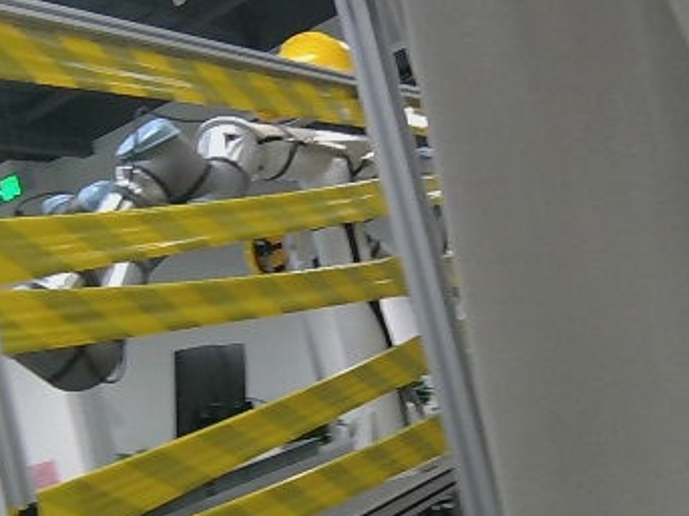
* **extra depth of the spot at (117, 231) over the spot at (93, 514):** 20.2 centimeters
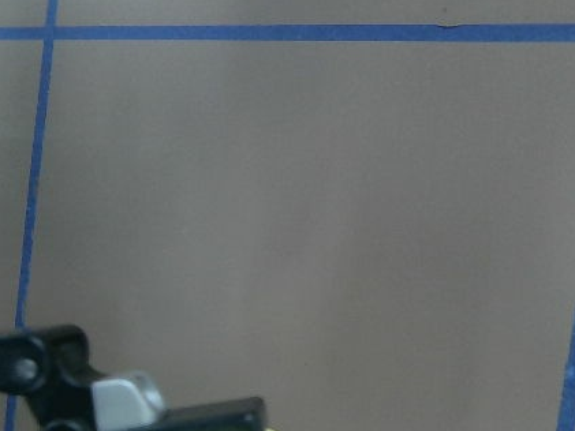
* **extra depth of the spot at (78, 18) over the spot at (332, 362):** 9.5 centimeters
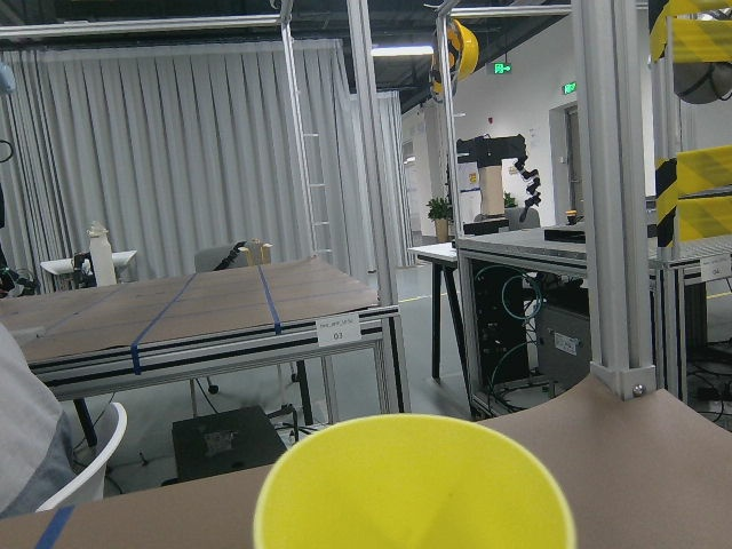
* **extra depth of the spot at (323, 331) over the spot at (634, 328):** 59.2 centimeters
